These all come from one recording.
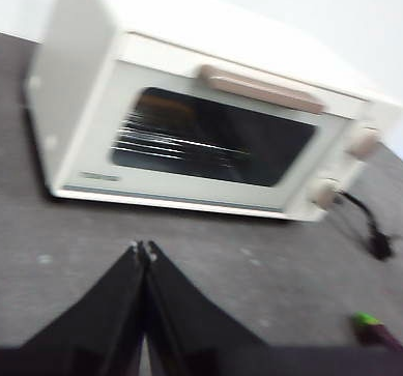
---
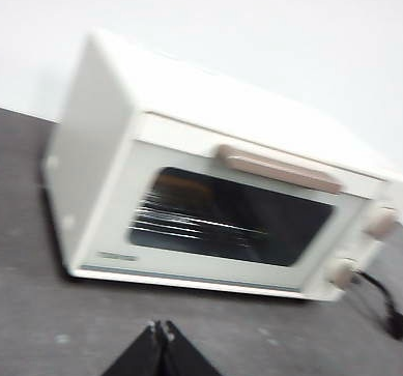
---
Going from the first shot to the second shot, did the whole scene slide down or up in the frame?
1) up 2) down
2

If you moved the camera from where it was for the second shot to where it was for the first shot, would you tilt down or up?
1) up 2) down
2

